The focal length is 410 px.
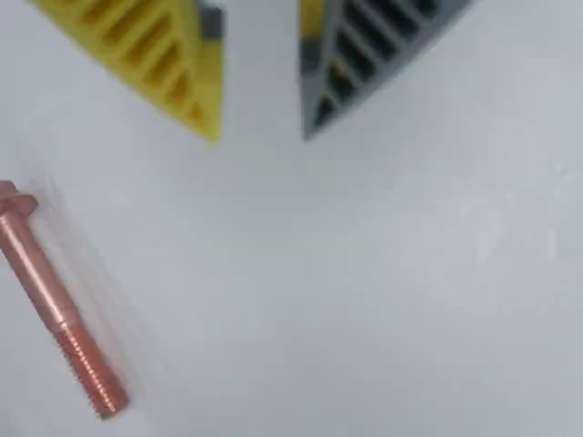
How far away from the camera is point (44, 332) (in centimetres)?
16.4

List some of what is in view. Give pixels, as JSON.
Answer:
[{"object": "bolt", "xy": [56, 305]}]
